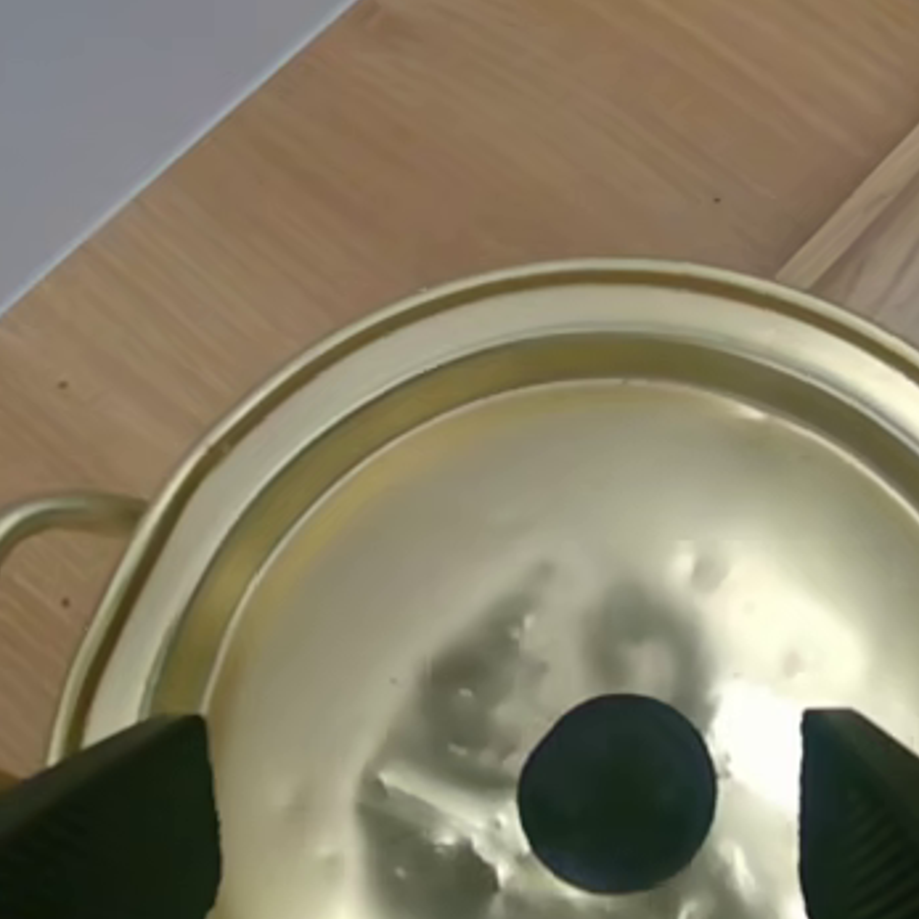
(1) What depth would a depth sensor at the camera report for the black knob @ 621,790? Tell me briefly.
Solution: 14.7 cm from the camera.
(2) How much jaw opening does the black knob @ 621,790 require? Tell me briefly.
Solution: About 2.9 cm.
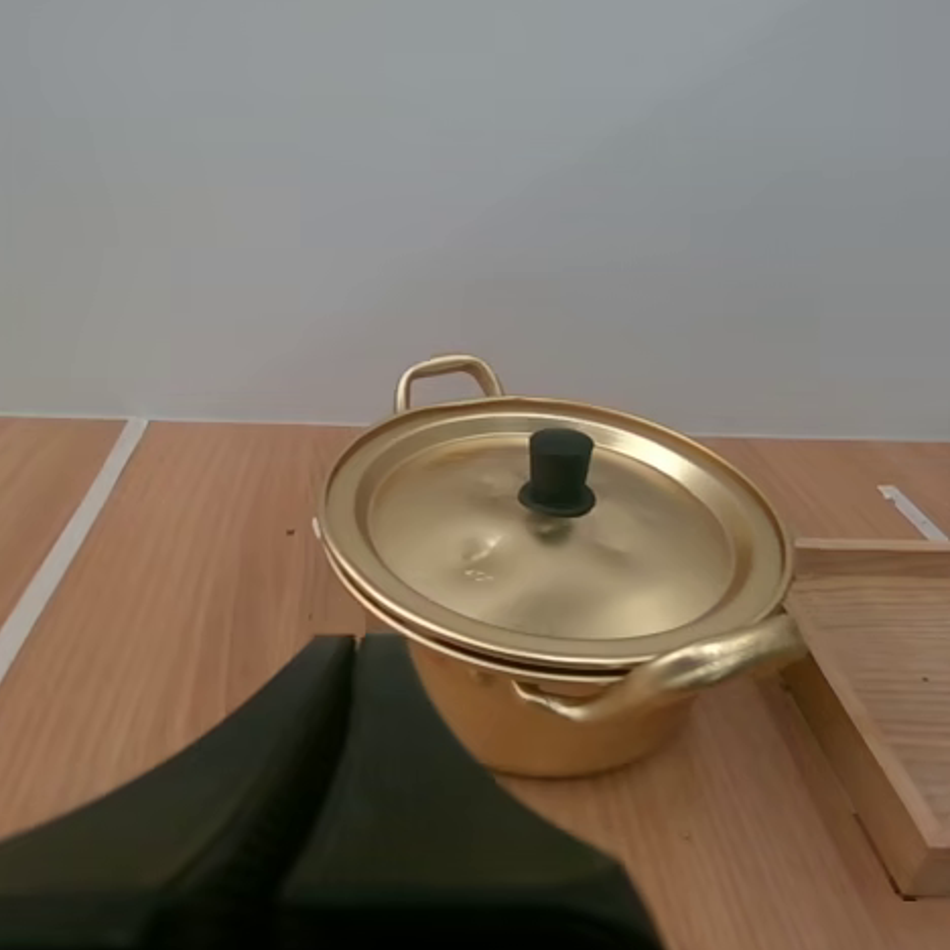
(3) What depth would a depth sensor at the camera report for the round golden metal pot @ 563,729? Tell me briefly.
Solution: 24.5 cm from the camera.
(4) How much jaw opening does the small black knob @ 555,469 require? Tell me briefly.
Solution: About 2.0 cm.
